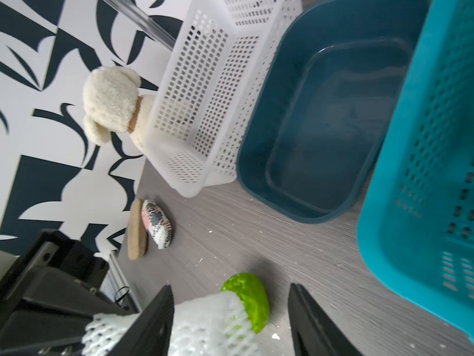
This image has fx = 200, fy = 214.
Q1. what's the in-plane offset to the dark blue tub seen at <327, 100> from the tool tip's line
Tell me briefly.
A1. Translate 12.9 cm to the right and 5.5 cm up.

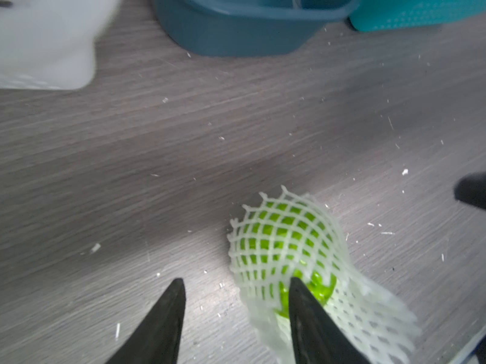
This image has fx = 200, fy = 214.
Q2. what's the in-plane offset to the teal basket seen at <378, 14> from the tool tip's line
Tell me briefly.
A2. Translate 13.8 cm to the right and 12.9 cm up.

